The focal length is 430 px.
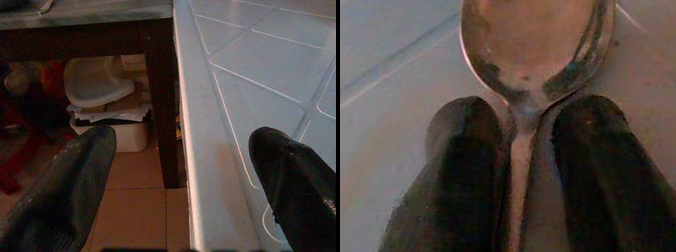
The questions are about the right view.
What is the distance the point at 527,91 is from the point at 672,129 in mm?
37

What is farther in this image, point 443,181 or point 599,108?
point 599,108

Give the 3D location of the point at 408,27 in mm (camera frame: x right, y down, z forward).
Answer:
(-30, -30, 124)

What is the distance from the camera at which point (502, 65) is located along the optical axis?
0.114 meters

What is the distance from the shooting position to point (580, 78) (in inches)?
4.41

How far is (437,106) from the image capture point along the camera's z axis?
11.0cm

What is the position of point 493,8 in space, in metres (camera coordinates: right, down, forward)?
(-0.004, -0.033, 0.118)

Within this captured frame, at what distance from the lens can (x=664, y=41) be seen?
11.5 cm

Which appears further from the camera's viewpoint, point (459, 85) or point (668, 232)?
point (459, 85)

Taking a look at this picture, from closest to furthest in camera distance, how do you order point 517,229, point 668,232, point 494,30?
point 668,232
point 517,229
point 494,30

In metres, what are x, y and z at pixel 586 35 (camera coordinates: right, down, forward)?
(0.021, -0.025, 0.116)

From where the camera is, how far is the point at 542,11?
4.59 inches

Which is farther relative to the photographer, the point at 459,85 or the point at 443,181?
the point at 459,85

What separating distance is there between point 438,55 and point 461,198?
0.061 meters

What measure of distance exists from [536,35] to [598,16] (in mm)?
19

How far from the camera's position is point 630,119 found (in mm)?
105

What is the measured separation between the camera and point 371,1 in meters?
0.132

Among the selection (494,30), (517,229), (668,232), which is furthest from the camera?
(494,30)

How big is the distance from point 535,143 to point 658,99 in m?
0.033

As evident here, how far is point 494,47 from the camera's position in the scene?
116 millimetres

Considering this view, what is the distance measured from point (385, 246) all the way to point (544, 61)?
6.6 centimetres

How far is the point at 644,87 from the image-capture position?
109 millimetres

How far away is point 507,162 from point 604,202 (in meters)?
0.036
